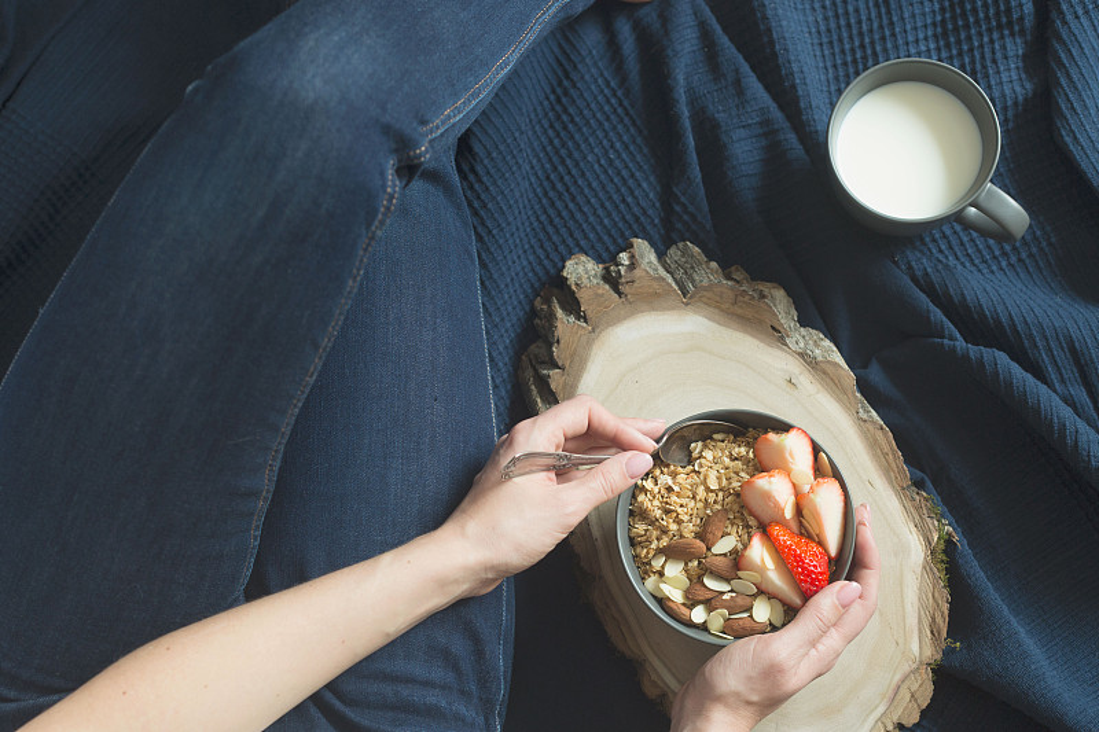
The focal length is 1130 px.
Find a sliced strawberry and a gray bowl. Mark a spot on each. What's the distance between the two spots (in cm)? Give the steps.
Sliced strawberry: pixel (771, 570), depth ≈ 62.7 cm
Gray bowl: pixel (741, 420), depth ≈ 66.0 cm
Offset across the image ≈ 8.2 cm
Depth offset = 66.0 - 62.7 = 3.3 cm
Distance = √(offset across the image² + depth offset²) = √(8.2² + 3.3²) = 8.8 cm
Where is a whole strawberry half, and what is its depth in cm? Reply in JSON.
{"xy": [824, 514], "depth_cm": 62.6}
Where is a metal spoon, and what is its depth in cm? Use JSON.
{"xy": [665, 449], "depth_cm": 66.6}
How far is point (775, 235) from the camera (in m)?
0.763
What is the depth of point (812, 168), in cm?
75.0
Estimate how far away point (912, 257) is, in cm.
75.5
